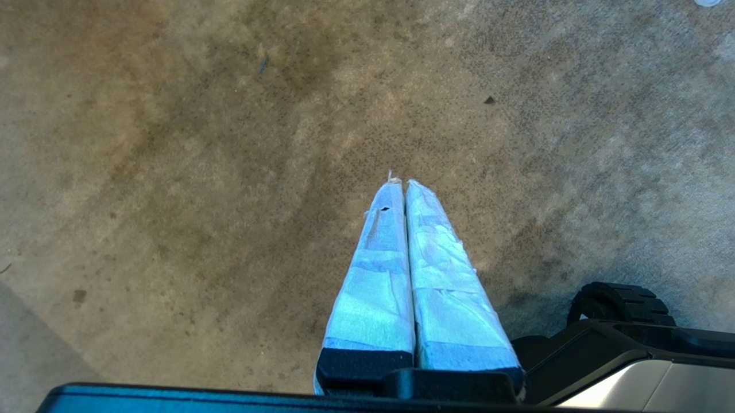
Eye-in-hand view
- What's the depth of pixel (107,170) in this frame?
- ~20.8 in
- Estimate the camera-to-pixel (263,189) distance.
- ~20.8 in
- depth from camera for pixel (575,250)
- ~21.3 in
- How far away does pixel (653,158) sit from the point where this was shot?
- ~20.5 in
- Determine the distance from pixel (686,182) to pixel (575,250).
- ~7.2 in
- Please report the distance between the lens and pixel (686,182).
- ~20.7 in
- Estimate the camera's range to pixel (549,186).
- ~20.8 in
